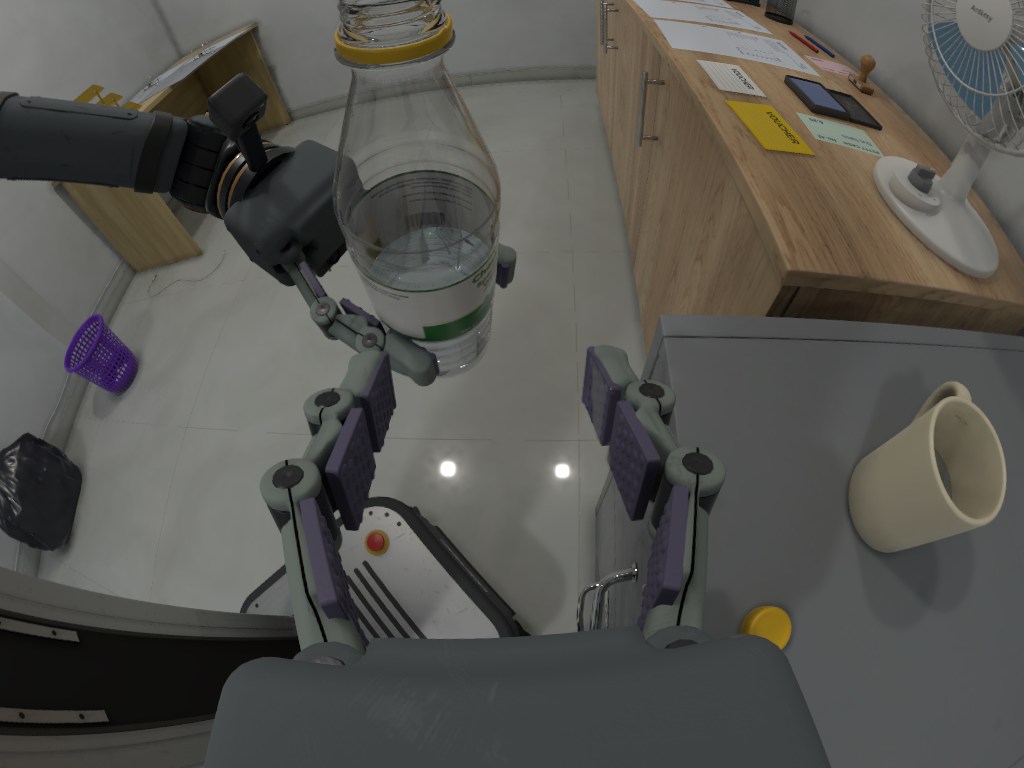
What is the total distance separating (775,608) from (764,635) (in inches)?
0.70

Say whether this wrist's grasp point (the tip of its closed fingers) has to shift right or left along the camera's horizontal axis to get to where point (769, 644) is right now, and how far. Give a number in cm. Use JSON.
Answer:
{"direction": "right", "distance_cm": 4.1}

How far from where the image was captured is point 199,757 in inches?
8.86

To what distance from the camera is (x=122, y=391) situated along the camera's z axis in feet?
4.167

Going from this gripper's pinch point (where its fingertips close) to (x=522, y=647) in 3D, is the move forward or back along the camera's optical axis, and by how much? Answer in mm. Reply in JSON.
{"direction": "back", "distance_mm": 89}

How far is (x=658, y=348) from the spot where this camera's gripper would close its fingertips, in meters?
0.231

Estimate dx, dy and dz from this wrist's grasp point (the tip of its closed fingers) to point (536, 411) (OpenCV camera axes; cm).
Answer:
(6.7, 6.3, 93.6)

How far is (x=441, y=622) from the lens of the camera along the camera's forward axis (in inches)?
25.20

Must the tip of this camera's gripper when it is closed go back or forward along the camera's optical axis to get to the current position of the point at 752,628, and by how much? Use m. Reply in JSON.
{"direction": "forward", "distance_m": 0.062}

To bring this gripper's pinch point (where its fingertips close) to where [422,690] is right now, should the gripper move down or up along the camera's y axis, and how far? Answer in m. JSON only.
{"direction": "down", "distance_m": 0.030}

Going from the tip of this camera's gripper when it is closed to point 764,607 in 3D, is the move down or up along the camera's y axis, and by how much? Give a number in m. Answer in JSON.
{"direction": "down", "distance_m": 0.131}

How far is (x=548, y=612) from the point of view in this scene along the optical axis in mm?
848

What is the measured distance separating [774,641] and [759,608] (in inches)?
0.95

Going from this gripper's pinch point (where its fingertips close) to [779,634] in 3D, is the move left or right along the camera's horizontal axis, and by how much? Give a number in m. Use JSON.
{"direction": "right", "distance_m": 0.166}

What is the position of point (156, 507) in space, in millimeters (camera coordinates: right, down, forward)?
(-1135, 394, 1039)

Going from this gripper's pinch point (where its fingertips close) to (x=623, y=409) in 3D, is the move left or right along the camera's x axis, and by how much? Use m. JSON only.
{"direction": "right", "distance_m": 0.037}

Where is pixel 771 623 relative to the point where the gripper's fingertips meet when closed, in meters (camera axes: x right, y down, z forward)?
(0.161, 0.137, 0.061)

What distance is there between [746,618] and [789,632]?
30 mm

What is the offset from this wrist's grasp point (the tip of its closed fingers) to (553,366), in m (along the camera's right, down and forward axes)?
(0.114, -0.050, 0.991)

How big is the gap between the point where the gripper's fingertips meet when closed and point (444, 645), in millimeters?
94
